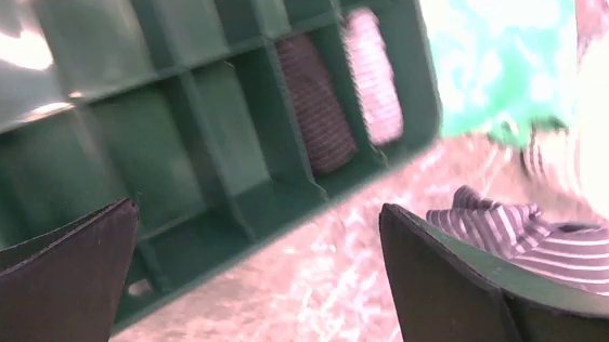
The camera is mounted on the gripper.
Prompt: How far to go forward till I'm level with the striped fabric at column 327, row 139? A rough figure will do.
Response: Approx. 13 cm

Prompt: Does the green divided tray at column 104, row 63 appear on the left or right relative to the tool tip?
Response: Left

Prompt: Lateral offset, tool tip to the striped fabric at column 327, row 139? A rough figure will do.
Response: 4 cm to the right

